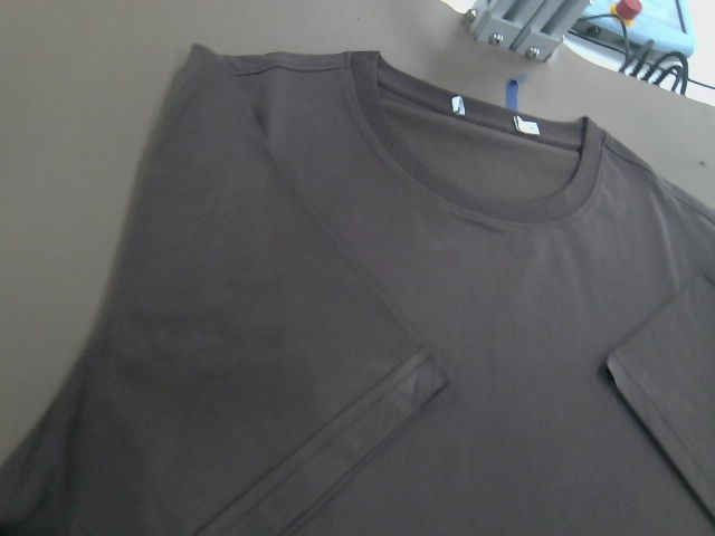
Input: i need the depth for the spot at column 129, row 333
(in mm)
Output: Close to 232 mm.
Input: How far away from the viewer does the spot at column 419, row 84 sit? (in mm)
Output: Depth: 357 mm.
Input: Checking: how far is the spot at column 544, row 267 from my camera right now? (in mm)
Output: Looks like 327 mm.
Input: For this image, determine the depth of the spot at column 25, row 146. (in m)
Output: Close to 0.25 m.
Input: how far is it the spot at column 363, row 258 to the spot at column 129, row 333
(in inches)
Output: About 5 in.
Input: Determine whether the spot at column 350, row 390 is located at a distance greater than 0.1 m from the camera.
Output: Yes
